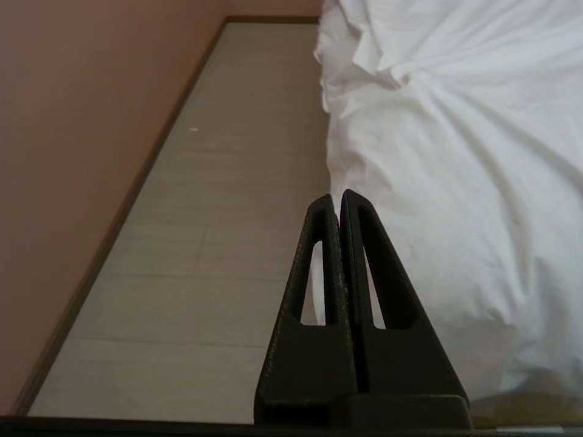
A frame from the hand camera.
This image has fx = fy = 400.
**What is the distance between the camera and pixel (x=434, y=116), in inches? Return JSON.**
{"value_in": 19.5}

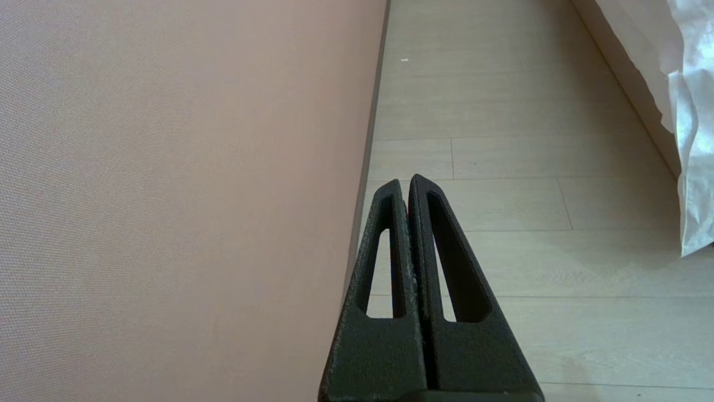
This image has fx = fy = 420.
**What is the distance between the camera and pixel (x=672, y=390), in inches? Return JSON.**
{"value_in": 30.9}

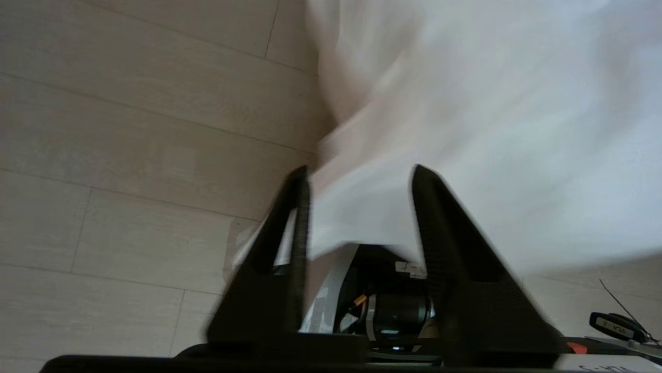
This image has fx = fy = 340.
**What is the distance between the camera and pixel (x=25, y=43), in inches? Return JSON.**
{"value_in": 27.6}

